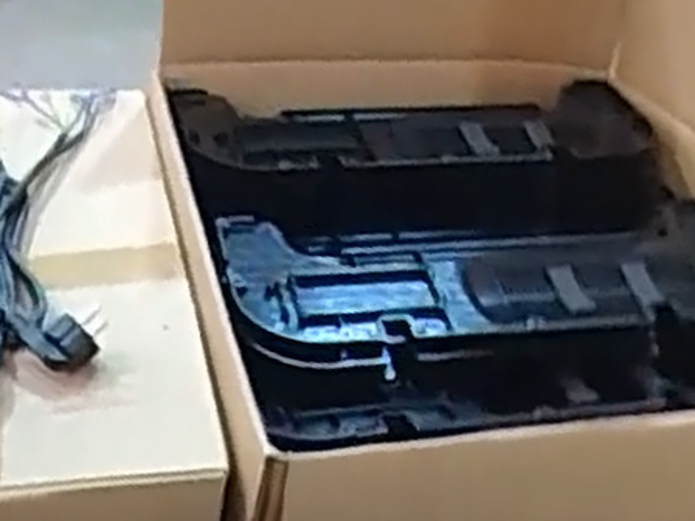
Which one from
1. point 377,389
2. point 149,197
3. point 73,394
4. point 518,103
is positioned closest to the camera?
point 73,394

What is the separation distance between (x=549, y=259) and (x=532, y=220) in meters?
0.04

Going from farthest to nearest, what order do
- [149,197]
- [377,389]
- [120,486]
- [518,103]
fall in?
1. [518,103]
2. [149,197]
3. [377,389]
4. [120,486]

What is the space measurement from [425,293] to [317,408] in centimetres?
15.0

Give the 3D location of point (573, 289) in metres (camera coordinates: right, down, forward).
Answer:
(0.198, 0.025, 1.038)

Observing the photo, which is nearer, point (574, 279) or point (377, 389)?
point (377, 389)

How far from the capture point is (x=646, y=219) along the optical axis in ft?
3.70

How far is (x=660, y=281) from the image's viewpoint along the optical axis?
1.03 m

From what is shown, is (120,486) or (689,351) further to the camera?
(689,351)

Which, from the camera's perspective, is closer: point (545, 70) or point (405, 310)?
point (405, 310)

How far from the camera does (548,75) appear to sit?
128.1 centimetres

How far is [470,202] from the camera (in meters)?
1.09

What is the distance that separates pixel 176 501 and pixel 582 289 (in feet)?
1.50

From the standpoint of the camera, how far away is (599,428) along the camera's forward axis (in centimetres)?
78.1

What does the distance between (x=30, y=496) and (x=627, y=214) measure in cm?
63.1

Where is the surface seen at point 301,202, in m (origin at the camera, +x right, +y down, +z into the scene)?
(-0.042, -0.054, 1.071)

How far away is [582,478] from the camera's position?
0.80m

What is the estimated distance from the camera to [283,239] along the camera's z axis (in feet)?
3.43

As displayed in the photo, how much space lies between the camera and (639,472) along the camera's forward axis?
2.645ft

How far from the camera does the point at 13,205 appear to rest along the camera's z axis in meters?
0.99

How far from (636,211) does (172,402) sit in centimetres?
52.1

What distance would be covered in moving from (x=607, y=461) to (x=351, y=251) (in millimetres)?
326

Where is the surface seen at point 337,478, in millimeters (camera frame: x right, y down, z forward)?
(-7, 138, 741)
